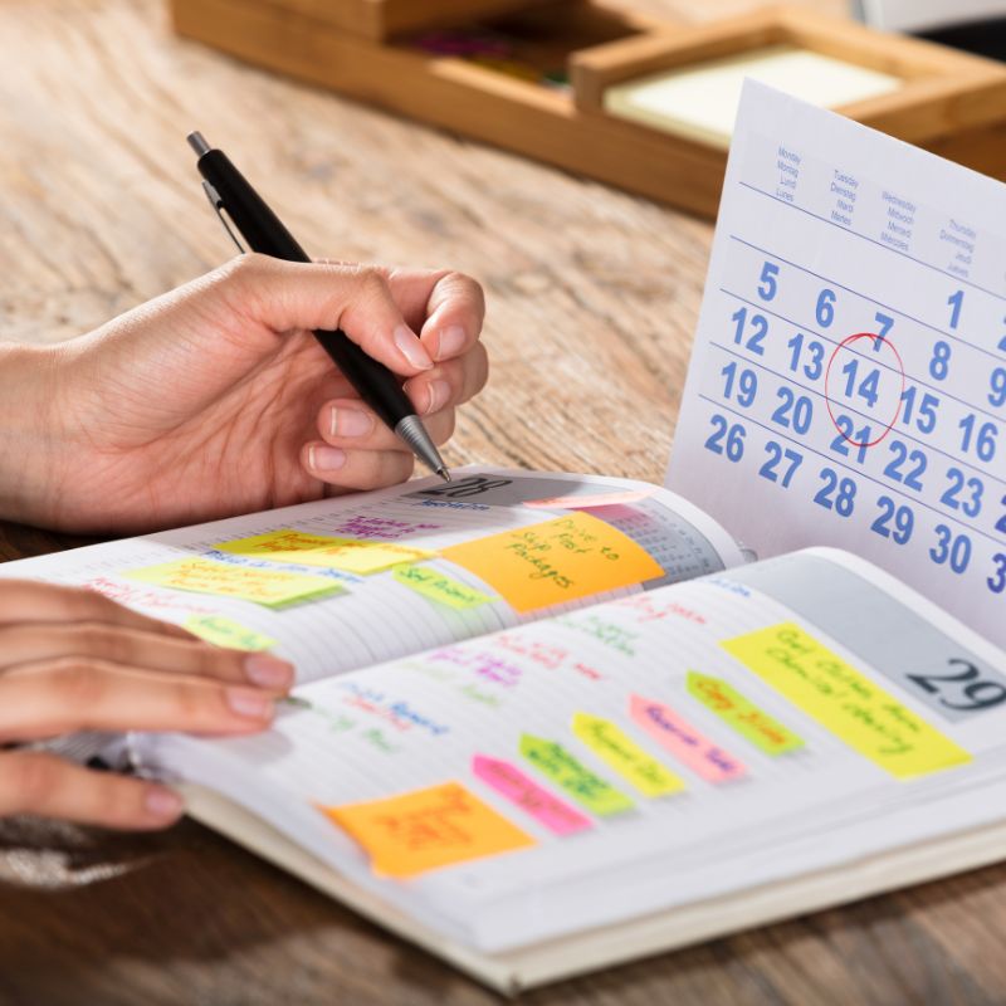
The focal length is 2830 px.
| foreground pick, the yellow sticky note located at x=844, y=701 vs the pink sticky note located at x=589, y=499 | the yellow sticky note |
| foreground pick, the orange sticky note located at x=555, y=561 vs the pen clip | the orange sticky note |
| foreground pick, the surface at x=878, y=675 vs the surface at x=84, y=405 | the surface at x=878, y=675 |
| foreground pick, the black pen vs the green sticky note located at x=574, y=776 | the green sticky note |
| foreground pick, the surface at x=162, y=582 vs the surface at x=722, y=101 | the surface at x=162, y=582 |
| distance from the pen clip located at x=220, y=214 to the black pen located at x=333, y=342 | 101 millimetres |
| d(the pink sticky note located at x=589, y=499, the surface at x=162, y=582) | 143 millimetres |
